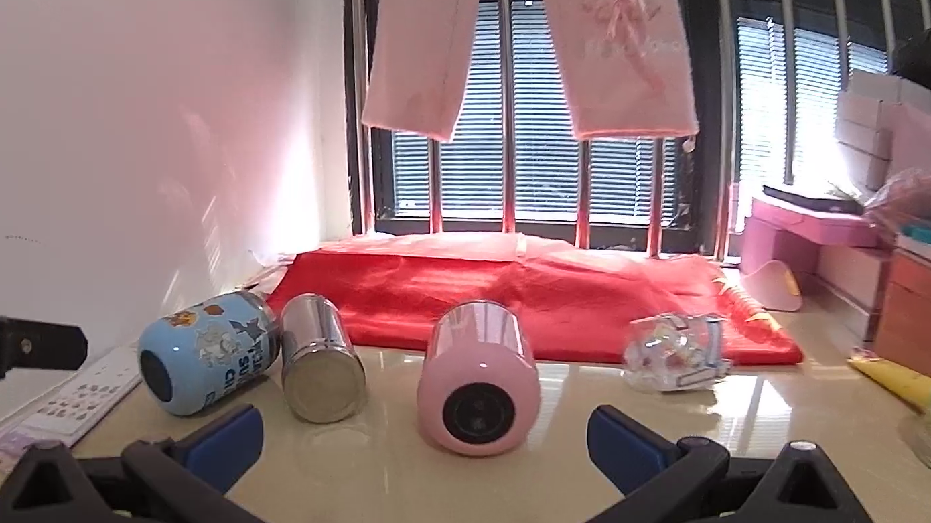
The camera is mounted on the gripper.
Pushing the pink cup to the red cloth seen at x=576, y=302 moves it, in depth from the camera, farther
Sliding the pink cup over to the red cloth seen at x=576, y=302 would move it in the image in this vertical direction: up.
